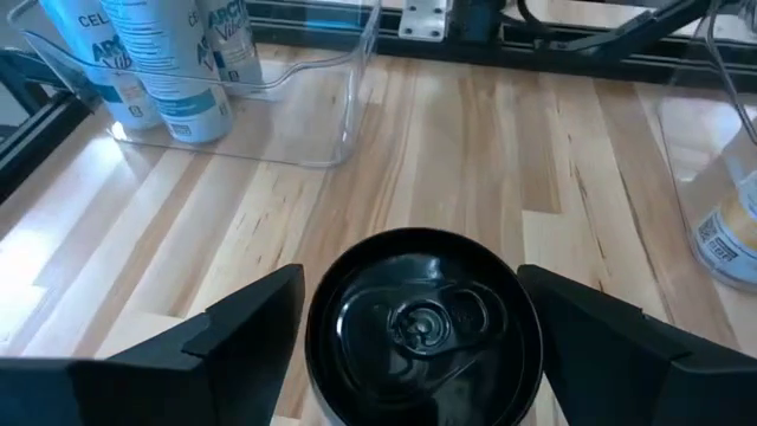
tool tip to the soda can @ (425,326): 20 mm
